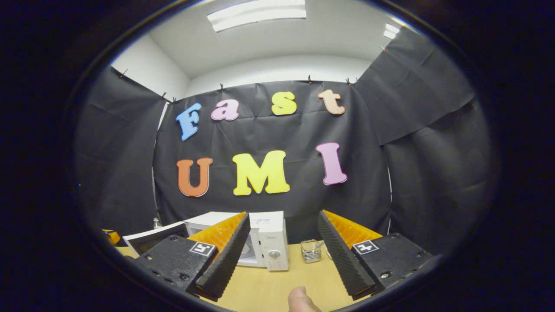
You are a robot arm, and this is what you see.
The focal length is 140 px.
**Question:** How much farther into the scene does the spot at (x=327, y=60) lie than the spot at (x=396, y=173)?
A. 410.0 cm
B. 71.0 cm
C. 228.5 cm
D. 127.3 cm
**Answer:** B.

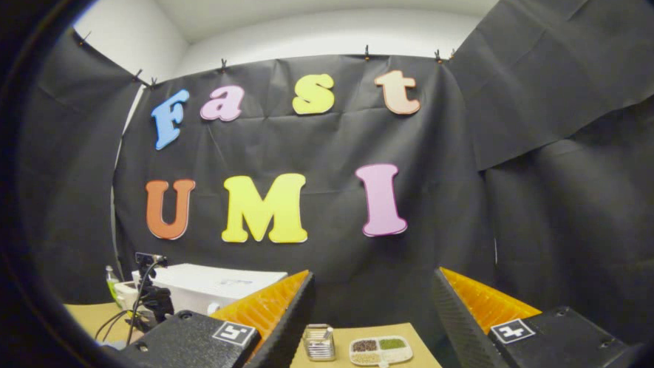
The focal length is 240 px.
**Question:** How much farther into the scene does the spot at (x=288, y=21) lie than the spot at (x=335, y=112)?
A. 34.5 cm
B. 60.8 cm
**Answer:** B.

